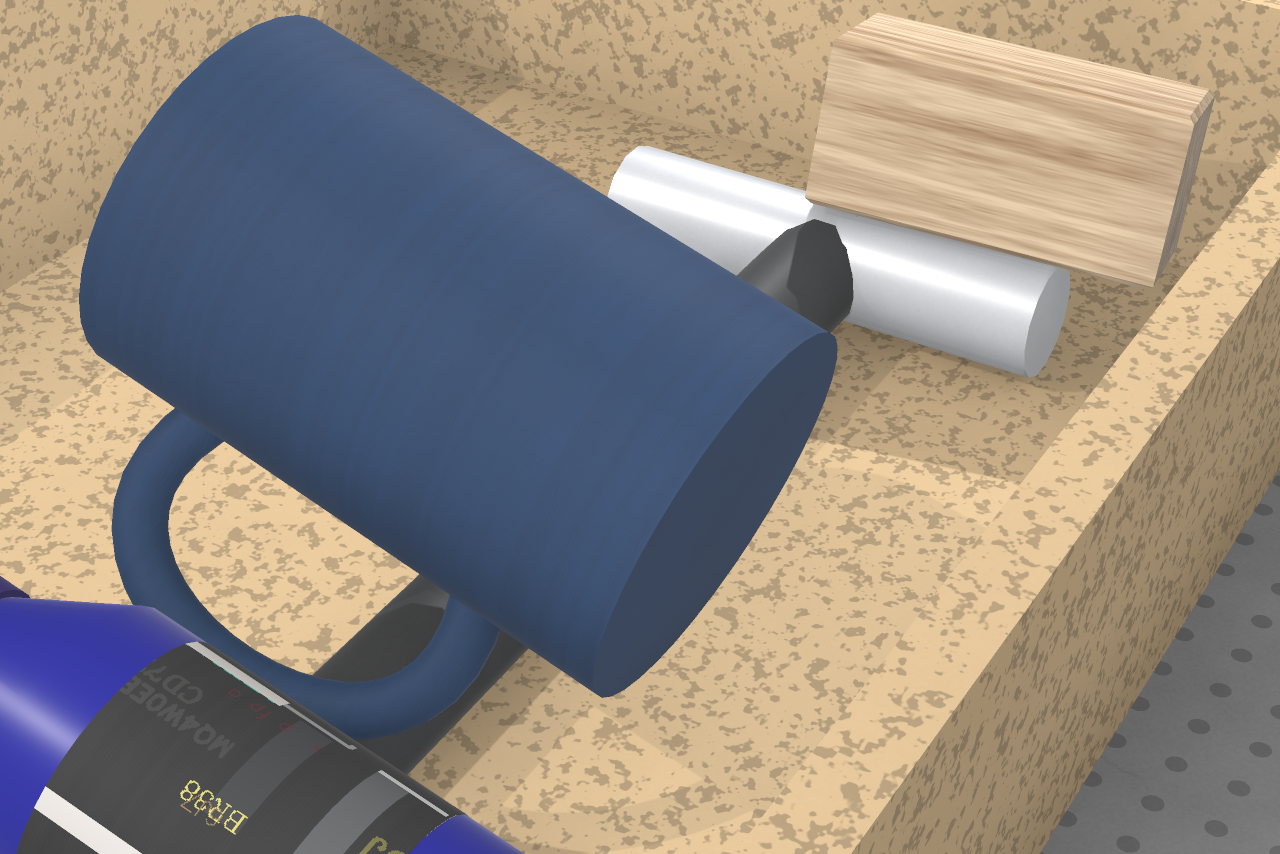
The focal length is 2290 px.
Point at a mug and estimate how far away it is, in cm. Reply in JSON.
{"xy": [436, 367], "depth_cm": 35.6}
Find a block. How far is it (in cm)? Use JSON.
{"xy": [1008, 147], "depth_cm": 50.9}
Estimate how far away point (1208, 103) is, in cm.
51.2
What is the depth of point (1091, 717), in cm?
41.1
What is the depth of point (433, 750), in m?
0.424
